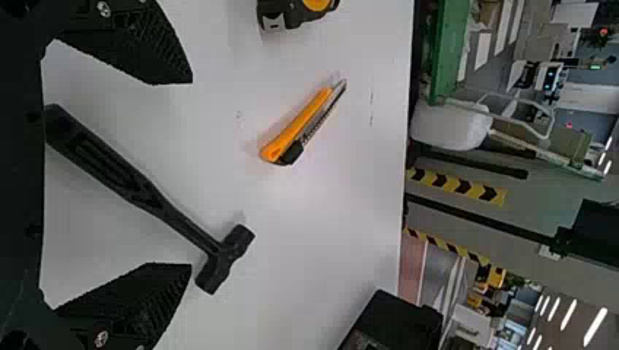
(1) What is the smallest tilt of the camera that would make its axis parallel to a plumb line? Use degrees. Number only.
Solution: 54
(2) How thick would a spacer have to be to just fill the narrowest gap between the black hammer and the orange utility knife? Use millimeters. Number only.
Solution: 68
